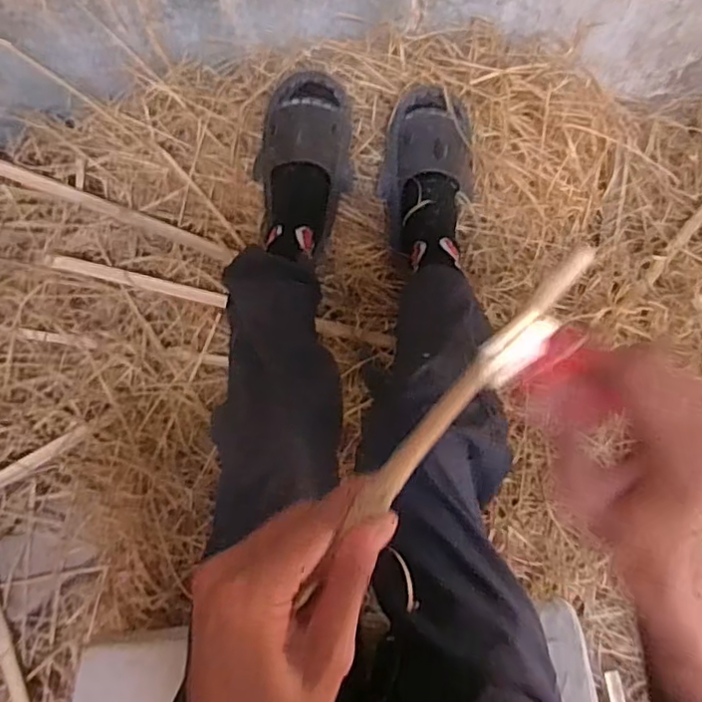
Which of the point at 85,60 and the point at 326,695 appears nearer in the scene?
the point at 326,695

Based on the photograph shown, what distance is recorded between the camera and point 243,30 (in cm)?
82.8

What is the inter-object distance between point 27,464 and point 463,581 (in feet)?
2.19

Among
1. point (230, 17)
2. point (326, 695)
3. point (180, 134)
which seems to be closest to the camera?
point (326, 695)

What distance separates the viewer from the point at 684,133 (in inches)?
41.09

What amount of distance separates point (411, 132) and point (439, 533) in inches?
22.78

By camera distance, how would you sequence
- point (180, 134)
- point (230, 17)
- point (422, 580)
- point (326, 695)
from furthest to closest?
point (180, 134) > point (230, 17) > point (422, 580) > point (326, 695)

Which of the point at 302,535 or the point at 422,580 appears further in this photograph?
the point at 422,580

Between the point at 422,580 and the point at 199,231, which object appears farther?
the point at 199,231

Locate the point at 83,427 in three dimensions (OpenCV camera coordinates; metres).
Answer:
(-0.383, 0.107, 0.899)

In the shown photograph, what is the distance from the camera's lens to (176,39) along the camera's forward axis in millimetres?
831

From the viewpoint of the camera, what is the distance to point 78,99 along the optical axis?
2.836 ft

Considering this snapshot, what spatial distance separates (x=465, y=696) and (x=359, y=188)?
0.68 metres

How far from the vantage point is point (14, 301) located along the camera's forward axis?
91.9 centimetres

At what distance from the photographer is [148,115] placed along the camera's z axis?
880mm

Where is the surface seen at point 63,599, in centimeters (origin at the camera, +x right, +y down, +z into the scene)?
(-38.6, 33.2, 86.4)

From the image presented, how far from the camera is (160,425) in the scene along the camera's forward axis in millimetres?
884

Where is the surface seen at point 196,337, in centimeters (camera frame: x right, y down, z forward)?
(-22.6, -2.3, 90.3)

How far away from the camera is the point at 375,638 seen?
1.695ft

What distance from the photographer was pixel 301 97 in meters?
0.85

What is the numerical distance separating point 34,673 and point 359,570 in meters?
0.76

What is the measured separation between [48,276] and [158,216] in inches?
7.23

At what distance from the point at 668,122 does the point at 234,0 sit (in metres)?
0.78
